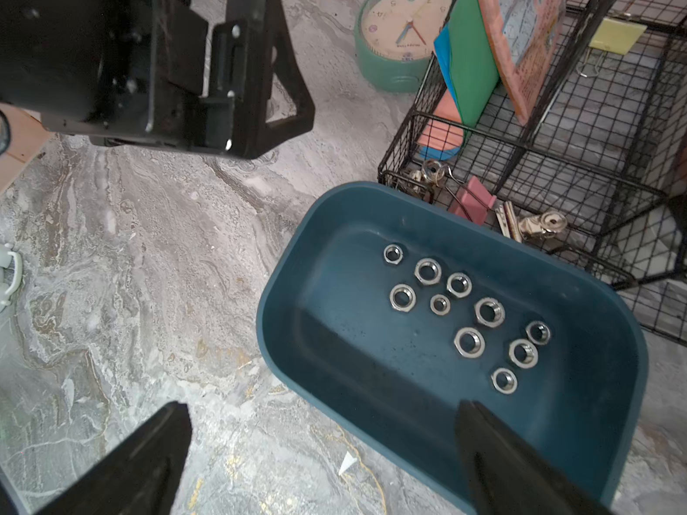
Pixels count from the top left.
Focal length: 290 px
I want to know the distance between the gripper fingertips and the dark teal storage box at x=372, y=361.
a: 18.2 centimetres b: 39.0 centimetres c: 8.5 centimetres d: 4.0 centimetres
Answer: a
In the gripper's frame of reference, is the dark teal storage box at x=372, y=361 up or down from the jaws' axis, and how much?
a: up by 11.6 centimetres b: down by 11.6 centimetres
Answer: b
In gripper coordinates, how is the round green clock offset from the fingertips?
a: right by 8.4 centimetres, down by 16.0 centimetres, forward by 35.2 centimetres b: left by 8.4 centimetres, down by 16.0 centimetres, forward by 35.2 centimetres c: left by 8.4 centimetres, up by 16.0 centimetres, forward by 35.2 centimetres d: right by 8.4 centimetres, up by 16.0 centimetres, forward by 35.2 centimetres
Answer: d
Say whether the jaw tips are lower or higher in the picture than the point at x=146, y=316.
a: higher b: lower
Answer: b
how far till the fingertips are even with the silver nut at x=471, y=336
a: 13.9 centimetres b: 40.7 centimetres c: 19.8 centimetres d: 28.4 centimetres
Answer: a
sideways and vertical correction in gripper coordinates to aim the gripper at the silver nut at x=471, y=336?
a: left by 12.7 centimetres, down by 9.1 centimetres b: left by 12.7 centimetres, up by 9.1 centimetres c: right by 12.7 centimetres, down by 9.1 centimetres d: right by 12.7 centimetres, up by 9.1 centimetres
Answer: c
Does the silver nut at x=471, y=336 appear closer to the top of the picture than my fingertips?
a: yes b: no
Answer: a
